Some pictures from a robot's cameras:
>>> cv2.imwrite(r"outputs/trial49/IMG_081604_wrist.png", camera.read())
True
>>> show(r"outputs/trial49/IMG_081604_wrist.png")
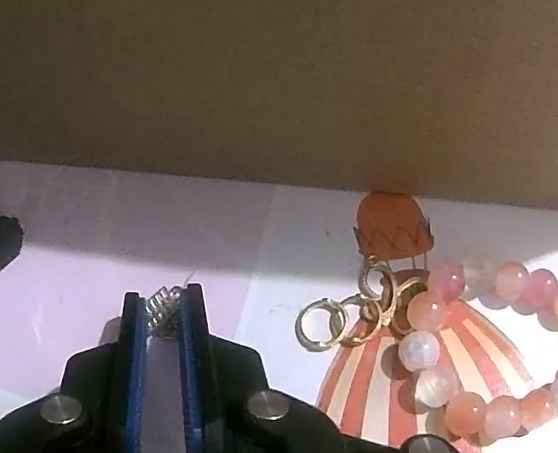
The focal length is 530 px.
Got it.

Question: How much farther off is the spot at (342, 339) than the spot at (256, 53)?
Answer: ~22 mm.

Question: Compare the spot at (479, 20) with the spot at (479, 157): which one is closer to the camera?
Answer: The spot at (479, 20).

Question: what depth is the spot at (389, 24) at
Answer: ~92 mm.

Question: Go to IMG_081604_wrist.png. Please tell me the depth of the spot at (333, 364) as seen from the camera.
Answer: ~123 mm.

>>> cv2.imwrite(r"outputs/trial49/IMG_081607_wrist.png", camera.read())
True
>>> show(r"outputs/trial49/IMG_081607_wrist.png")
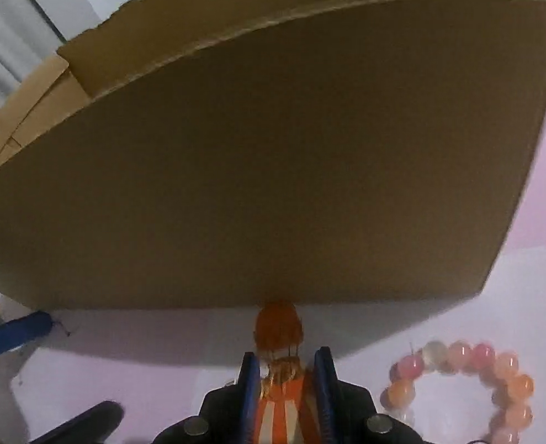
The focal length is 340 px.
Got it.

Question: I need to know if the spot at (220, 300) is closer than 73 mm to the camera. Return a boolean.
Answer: False

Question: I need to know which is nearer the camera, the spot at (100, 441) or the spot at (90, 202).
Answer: The spot at (90, 202).

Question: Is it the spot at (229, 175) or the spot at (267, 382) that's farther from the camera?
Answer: The spot at (267, 382).

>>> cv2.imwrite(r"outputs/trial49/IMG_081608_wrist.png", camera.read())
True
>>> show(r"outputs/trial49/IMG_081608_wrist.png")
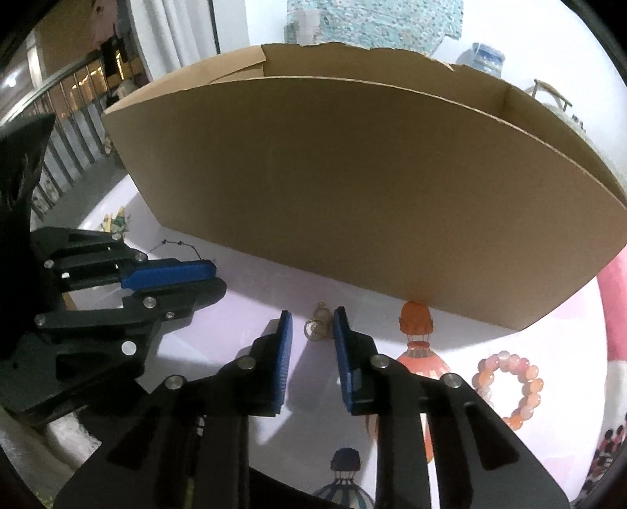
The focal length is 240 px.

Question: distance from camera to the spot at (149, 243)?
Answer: ~172 mm.

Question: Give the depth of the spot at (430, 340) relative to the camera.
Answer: ~119 mm.

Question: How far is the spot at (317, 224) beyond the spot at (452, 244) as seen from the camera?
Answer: ~23 mm.

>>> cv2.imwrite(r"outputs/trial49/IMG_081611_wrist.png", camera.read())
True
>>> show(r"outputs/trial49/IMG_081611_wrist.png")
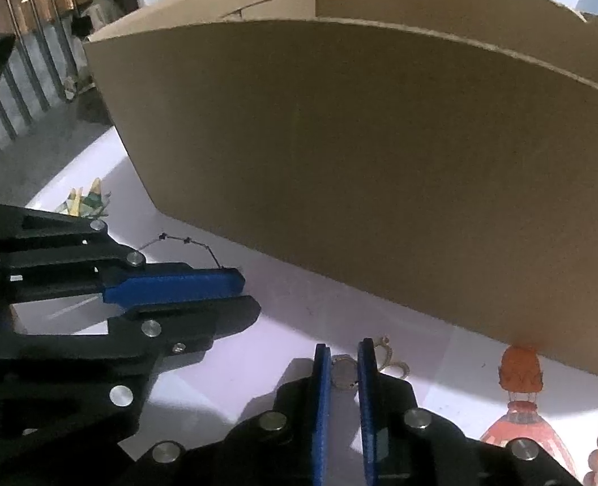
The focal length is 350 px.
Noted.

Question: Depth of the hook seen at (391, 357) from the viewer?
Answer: ~130 mm.

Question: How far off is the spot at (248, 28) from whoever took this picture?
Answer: ~76 mm.

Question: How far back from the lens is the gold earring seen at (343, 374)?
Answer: ~127 mm.

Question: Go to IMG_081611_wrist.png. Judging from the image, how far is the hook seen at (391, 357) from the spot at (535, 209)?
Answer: ~83 mm.

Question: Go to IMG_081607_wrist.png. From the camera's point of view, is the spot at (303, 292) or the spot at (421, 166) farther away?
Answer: The spot at (303, 292).

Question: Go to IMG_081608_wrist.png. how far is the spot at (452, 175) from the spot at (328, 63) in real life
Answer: ~242 mm.

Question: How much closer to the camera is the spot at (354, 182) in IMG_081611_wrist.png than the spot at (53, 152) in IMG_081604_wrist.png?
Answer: 46 mm.

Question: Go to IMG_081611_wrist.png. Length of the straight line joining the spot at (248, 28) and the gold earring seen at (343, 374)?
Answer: ~121 mm.

